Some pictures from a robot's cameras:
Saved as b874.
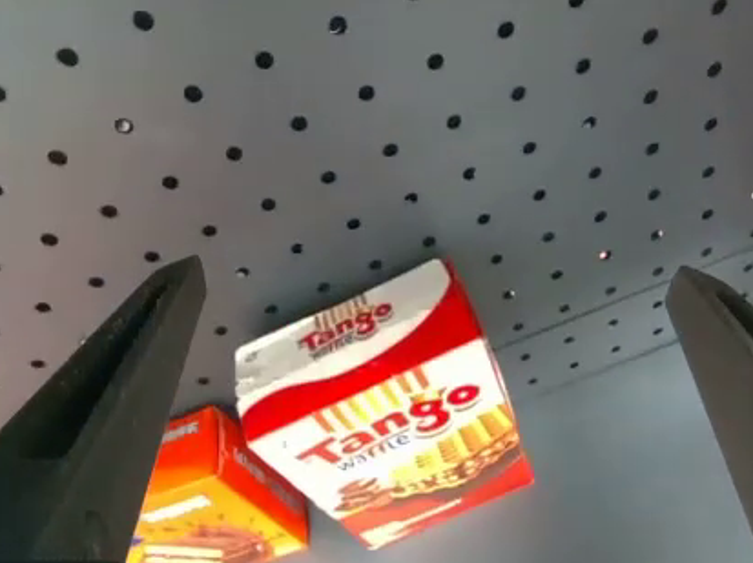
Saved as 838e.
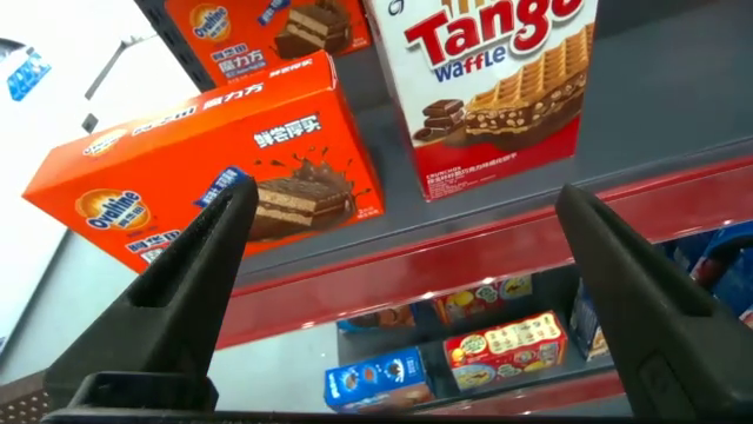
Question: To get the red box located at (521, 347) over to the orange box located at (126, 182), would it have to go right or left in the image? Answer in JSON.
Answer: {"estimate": "left"}

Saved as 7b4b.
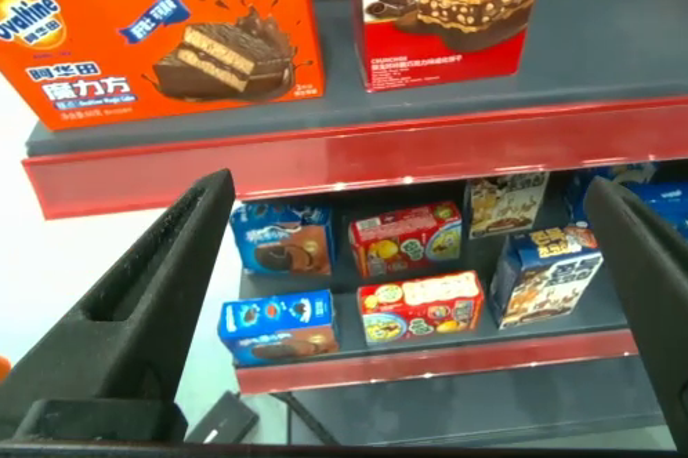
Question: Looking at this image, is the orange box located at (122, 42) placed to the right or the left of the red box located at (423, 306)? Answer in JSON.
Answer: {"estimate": "left"}

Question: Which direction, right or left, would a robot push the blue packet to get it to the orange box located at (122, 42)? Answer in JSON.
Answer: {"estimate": "left"}

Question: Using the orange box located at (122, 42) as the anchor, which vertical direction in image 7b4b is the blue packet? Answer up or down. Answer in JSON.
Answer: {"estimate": "down"}

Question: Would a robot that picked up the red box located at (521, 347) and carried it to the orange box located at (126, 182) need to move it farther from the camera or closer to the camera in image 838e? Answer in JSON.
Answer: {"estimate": "closer"}

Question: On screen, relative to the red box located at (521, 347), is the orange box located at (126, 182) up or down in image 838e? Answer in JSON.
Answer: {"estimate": "up"}

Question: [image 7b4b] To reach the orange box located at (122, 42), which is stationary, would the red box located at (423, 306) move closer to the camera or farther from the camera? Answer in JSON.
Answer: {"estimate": "closer"}

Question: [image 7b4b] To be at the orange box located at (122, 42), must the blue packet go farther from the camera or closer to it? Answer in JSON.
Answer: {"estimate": "closer"}

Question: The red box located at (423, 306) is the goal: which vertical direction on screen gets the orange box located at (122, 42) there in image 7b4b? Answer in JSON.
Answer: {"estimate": "down"}

